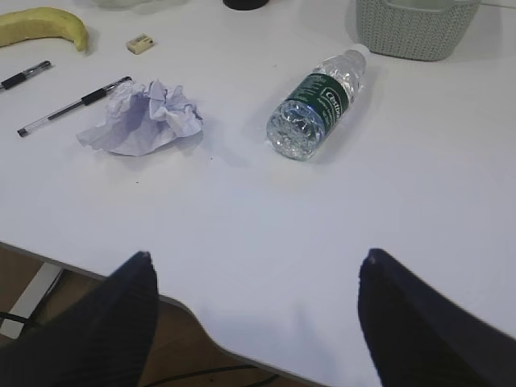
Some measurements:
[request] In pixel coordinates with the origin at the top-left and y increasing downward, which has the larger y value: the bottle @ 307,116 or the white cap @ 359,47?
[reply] the bottle
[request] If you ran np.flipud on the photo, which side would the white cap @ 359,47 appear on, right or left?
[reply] right
